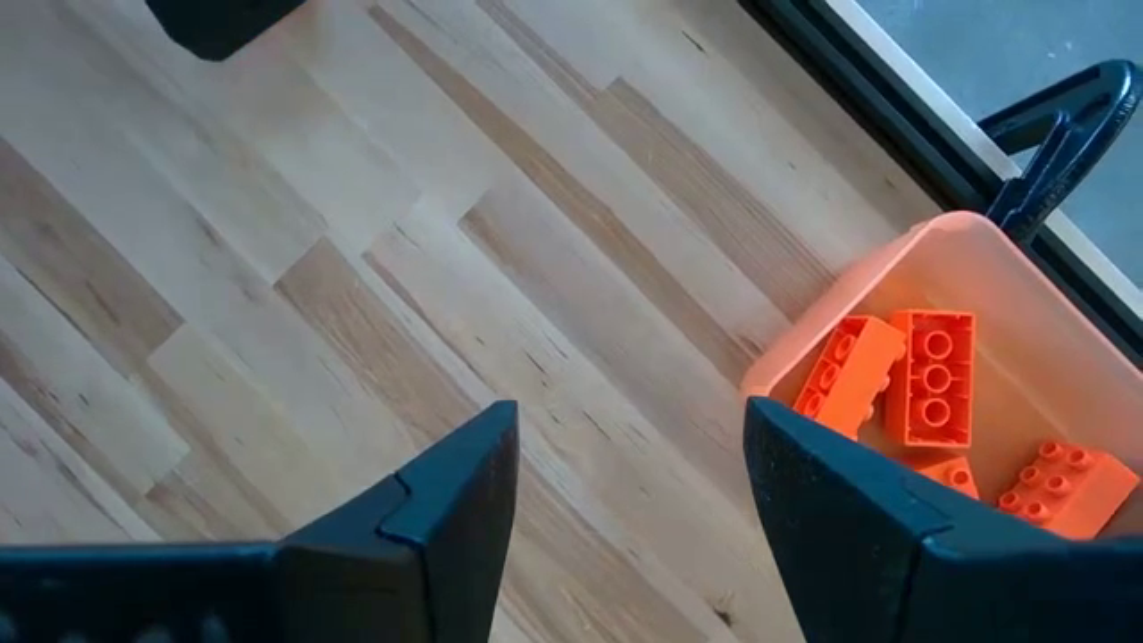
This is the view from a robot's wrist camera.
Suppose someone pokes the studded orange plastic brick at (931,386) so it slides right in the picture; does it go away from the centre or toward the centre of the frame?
Away from the centre.
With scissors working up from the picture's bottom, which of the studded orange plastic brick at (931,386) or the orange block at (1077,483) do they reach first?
The orange block.
